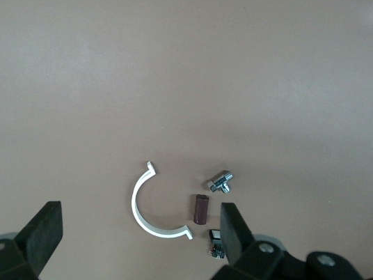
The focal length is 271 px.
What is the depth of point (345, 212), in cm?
63.0
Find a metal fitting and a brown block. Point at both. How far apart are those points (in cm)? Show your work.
Metal fitting: at (220, 183), depth ~ 60.4 cm
Brown block: at (201, 209), depth ~ 60.7 cm
Gap across the image ~ 7.2 cm
Depth gap = 60.7 - 60.4 = 0.3 cm
Straight-line distance = sqrt(gap across the image**2 + depth gap**2) = sqrt(7.2**2 + 0.3**2) = 7.2 cm
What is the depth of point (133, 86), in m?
0.602
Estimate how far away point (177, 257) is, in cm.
63.6
